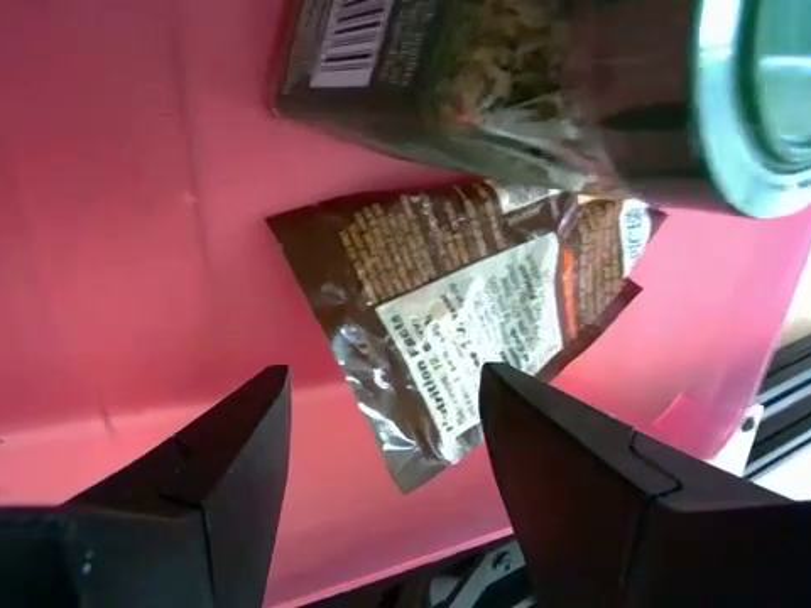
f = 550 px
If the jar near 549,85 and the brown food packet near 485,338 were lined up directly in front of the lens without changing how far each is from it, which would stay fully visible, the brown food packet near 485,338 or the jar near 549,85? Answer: The jar.
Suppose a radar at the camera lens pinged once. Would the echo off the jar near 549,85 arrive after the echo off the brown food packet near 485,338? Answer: No.
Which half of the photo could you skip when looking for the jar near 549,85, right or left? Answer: Left.
